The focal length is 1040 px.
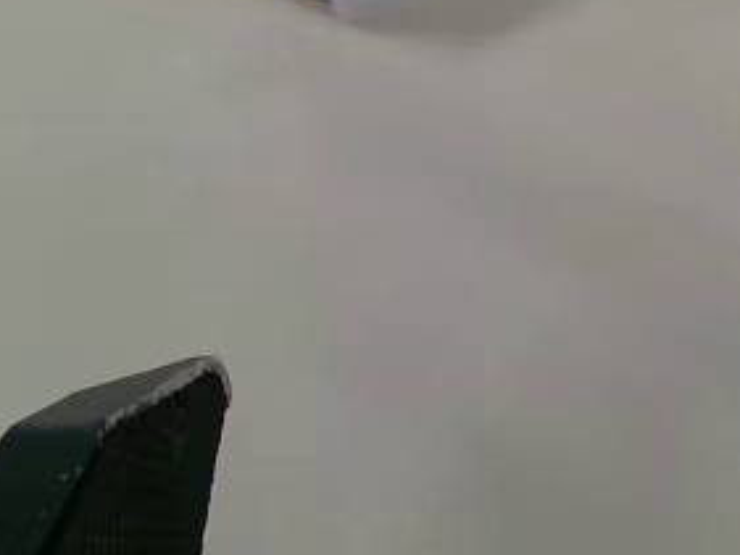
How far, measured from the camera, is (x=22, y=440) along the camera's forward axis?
74 mm

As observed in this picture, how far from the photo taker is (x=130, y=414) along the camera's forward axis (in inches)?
3.11

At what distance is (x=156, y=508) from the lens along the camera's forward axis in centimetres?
8.3

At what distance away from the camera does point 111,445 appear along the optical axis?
7.5 centimetres

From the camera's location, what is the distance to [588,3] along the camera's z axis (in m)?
0.30

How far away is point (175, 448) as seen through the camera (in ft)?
0.29
